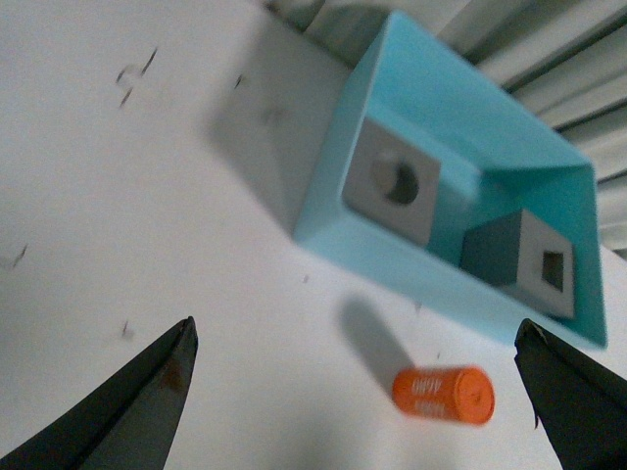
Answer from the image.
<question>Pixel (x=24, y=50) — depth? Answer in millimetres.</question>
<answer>310 millimetres</answer>
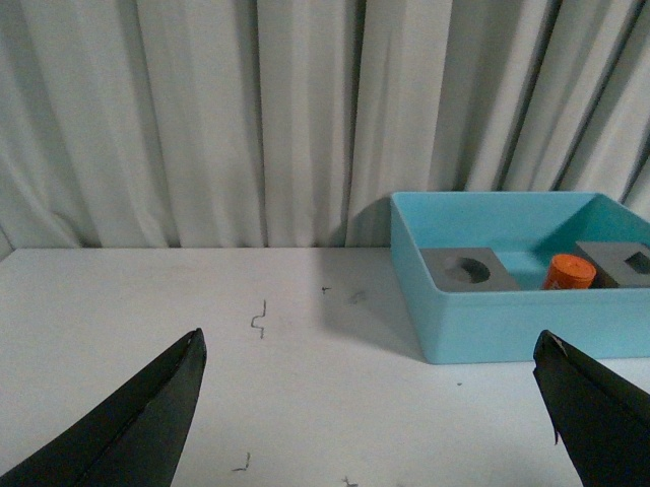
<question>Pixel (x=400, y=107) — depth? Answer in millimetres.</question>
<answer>507 millimetres</answer>
